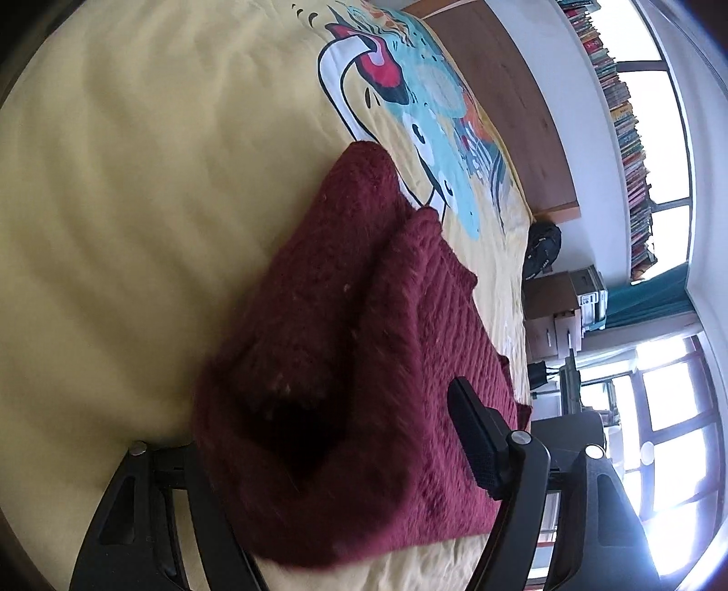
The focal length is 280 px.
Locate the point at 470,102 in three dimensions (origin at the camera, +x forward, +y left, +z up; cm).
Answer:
(91.5, -46.1, 88.8)

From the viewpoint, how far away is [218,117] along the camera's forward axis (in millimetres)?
120

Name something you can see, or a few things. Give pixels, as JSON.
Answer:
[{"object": "sweater", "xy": [345, 318]}]

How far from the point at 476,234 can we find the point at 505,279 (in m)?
0.28

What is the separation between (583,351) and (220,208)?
2355 mm

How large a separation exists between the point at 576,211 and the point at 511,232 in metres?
0.76

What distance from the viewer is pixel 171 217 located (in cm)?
9.7

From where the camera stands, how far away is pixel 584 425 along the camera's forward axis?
0.94 m

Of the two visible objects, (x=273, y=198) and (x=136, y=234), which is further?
(x=273, y=198)

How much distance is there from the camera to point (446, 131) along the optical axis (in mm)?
589

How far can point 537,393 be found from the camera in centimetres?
174.1

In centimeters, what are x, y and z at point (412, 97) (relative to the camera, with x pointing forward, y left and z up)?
(42.2, -9.0, 40.1)

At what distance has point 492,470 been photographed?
65mm

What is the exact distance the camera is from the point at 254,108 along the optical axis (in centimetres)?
14.2

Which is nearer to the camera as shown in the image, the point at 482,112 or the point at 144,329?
the point at 144,329

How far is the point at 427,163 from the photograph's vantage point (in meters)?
0.38

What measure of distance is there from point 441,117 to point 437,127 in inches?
5.09

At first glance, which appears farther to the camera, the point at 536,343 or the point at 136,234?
the point at 536,343
